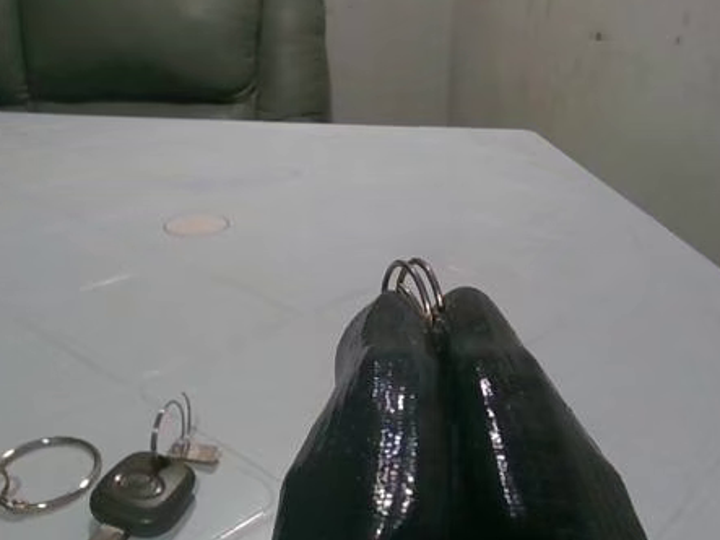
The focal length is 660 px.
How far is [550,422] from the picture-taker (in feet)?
0.219

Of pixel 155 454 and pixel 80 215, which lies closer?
pixel 155 454

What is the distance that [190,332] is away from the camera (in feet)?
1.180

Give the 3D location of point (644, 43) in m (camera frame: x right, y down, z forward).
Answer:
(0.346, -0.276, 0.804)

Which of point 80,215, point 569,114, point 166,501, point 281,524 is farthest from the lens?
point 569,114

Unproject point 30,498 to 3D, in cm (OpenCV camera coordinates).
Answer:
(-12.4, 8.5, 24.4)

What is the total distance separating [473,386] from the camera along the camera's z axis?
7.1cm

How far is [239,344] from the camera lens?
0.351 meters

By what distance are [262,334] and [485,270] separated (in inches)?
6.68

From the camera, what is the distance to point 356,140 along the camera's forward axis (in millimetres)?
835

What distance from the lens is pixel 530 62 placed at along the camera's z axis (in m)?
1.090

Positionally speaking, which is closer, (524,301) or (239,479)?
(239,479)

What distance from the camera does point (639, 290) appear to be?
434 mm

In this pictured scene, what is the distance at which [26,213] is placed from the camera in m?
0.517

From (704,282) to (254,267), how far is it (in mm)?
310

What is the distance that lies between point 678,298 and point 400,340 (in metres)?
0.402

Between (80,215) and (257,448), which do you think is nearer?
(257,448)

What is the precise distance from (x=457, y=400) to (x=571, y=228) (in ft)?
1.633

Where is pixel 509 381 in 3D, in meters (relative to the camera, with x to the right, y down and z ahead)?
(0.016, 0.012, 0.070)

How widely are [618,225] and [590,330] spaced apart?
0.201 meters

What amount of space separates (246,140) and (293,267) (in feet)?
1.410

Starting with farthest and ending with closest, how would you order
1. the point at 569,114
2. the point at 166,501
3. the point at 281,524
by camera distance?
the point at 569,114, the point at 166,501, the point at 281,524

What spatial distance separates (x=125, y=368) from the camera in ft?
1.067
